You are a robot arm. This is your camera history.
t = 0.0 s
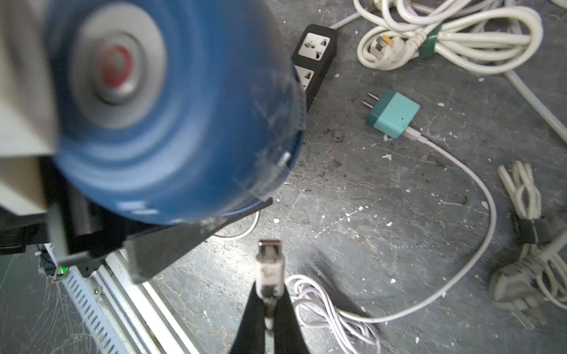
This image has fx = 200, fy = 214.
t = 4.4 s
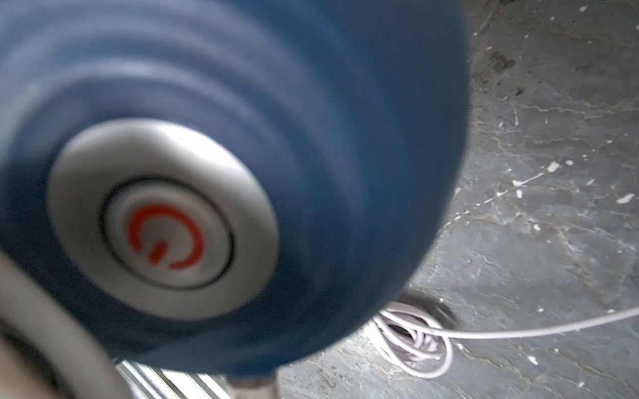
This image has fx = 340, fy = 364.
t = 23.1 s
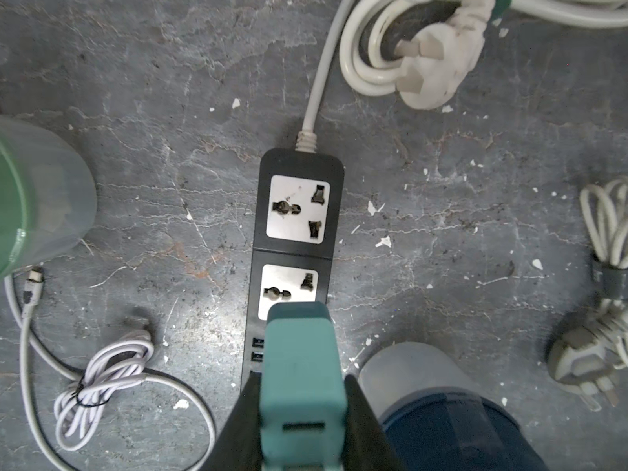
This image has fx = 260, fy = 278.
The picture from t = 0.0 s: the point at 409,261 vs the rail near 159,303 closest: The point at 409,261.
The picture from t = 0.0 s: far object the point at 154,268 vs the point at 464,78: The point at 464,78.
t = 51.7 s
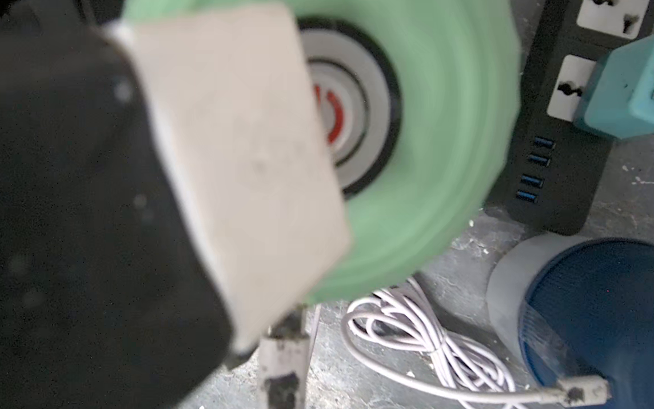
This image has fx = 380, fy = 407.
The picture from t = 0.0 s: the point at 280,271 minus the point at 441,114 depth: -17.9 centimeters.
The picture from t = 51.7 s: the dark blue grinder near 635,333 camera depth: 17.1 centimeters.
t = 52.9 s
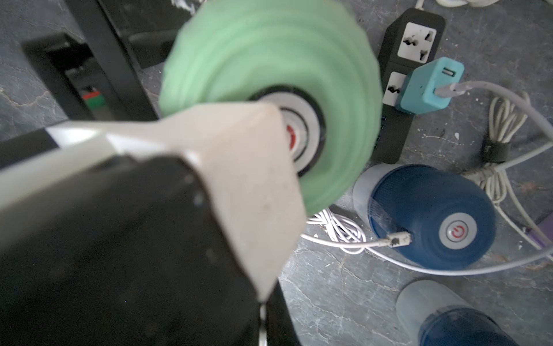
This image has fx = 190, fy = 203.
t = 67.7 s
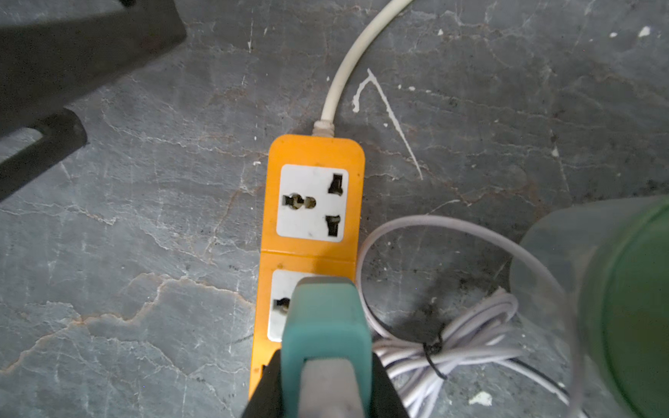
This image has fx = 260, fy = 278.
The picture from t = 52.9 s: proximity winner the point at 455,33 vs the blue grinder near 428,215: The blue grinder near 428,215.
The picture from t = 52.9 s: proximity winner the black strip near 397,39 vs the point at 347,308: The black strip near 397,39.
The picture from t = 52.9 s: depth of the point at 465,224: 15.9 centimeters.
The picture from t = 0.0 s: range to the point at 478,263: 21.9 centimeters.
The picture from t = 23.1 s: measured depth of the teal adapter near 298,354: 8.1 centimeters.
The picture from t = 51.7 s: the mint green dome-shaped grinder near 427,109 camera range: 6.7 centimeters.
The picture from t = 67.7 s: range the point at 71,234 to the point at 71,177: 3.4 centimeters.
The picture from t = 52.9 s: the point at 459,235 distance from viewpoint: 16.0 centimeters.
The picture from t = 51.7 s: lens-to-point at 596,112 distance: 22.6 centimeters.
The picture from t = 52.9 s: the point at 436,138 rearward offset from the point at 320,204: 18.7 centimeters.
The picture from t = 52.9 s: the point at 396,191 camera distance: 18.6 centimeters.
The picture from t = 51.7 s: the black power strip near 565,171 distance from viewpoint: 24.8 centimeters.
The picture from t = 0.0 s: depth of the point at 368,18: 27.4 centimeters.
